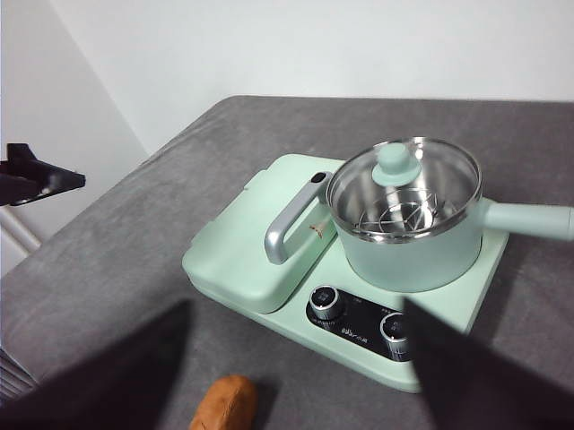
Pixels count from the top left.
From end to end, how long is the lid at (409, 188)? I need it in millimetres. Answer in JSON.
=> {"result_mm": 154}
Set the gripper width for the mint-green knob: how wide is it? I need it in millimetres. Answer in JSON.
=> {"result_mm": 44}
